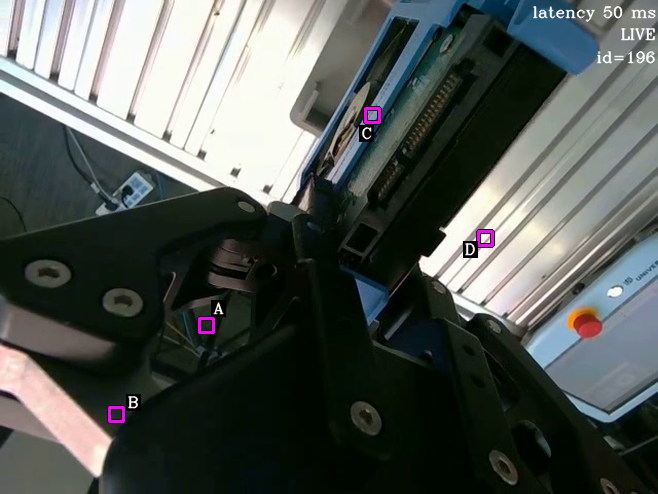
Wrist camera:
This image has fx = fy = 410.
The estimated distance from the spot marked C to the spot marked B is 4.5 in.
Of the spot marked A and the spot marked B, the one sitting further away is the spot marked A.
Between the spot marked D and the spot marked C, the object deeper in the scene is the spot marked D.
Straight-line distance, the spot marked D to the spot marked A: 52.1 in.
